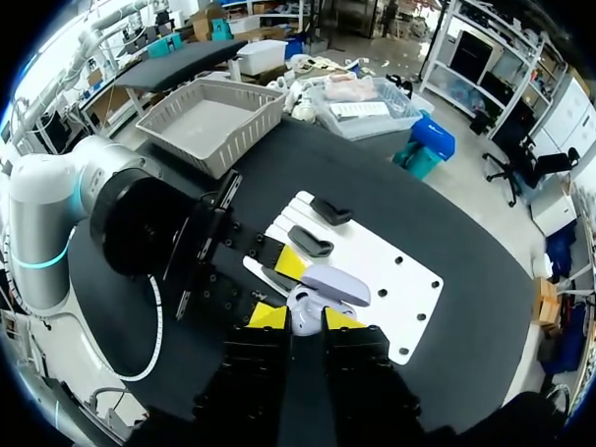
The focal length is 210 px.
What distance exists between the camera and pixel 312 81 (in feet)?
2.830

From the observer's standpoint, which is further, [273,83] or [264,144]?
[273,83]

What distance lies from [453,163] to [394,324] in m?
1.926

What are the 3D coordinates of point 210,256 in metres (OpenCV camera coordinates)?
(-0.076, 0.029, 0.168)

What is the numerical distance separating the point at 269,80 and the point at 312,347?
5.596 feet

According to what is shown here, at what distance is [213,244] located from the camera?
0.537 ft

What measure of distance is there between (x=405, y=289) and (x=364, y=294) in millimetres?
214

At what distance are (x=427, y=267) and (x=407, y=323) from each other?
0.345ft

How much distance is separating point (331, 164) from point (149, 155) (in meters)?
0.467

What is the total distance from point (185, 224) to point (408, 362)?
34.7 centimetres

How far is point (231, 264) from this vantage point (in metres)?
0.308

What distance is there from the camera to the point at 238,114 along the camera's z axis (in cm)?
47.7

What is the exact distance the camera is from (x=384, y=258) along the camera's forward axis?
30.2 cm

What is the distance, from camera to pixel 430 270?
298 millimetres

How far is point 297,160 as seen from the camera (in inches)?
15.73

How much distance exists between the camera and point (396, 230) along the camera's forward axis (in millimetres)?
332

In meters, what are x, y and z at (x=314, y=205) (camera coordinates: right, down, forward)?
(0.025, -0.027, 0.313)

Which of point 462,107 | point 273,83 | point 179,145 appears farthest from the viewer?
point 462,107

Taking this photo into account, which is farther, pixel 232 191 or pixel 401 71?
pixel 401 71

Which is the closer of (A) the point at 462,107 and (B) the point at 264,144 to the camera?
(B) the point at 264,144

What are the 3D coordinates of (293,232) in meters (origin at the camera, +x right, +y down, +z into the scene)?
(-0.006, 0.012, 0.293)

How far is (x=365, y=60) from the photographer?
3.055 feet

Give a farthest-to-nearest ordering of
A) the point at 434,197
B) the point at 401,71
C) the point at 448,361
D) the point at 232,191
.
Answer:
1. the point at 401,71
2. the point at 434,197
3. the point at 448,361
4. the point at 232,191
